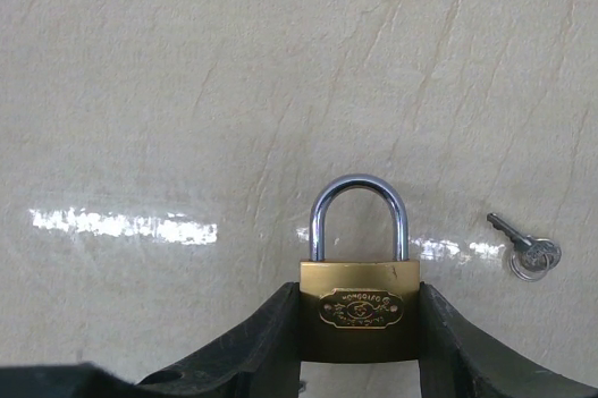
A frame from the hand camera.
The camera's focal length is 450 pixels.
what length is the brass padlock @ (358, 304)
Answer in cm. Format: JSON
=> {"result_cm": 6.0}
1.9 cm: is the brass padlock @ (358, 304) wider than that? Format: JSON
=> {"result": true}
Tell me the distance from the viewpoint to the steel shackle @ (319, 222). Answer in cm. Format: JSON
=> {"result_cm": 14.4}
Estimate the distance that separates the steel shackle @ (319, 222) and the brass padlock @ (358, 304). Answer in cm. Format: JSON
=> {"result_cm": 3.1}
